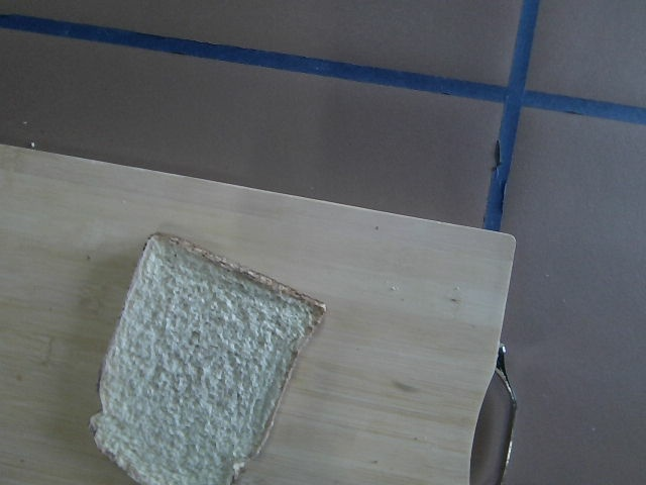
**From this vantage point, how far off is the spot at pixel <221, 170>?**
29.3 cm

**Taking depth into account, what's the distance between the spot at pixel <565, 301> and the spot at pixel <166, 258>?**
24.3 cm

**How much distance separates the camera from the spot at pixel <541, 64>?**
28.3 cm

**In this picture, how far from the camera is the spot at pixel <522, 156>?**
28.5 cm

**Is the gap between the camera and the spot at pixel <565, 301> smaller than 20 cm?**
no

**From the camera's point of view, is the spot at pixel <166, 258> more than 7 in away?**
yes

